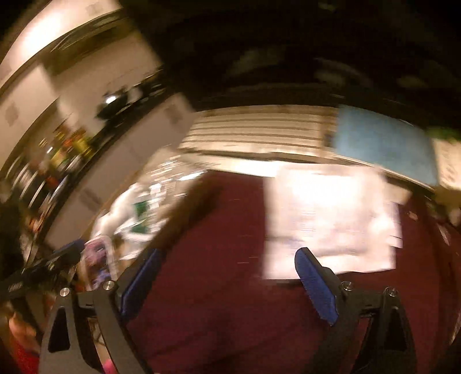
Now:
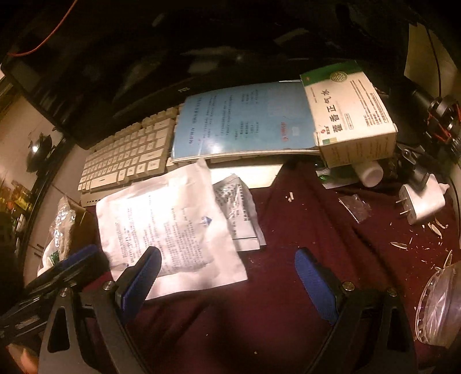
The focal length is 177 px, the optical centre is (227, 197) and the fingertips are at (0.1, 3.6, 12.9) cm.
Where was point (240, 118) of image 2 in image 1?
[387, 143]
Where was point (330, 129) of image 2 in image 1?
[448, 178]
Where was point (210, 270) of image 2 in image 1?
[368, 257]
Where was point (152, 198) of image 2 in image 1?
[339, 181]
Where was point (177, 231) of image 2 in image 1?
[358, 217]
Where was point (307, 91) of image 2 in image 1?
[434, 143]
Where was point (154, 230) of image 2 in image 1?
[340, 211]
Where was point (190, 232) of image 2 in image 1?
[365, 221]
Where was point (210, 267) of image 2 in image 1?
[368, 254]
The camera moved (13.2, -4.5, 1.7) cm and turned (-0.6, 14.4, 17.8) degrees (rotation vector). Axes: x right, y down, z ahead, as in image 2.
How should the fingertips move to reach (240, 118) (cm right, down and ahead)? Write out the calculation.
Match in image 1: (387, 143)
Lens distortion: too large to triangulate
Estimated depth ≈ 19.1 cm
Right of the camera ≈ 1.5 cm
Down from the camera ≈ -9.2 cm
From the fingertips = (right, down, depth) - fingertips = (1.5, -9.2, 19.1) - (0.1, 3.6, 12.9) = (1.4, -12.8, 6.2) cm
Is that point where the fingertips would close? no
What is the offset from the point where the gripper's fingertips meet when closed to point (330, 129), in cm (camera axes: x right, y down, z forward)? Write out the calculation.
Match in image 1: (448, 178)
Lens distortion: too large to triangulate
Estimated depth ≈ 11.5 cm
Right of the camera ≈ 8.2 cm
Down from the camera ≈ -5.4 cm
From the fingertips = (right, down, depth) - fingertips = (8.2, -5.4, 11.5) - (0.1, 3.6, 12.9) = (8.1, -9.0, -1.4) cm
Is that point where the fingertips would close? no
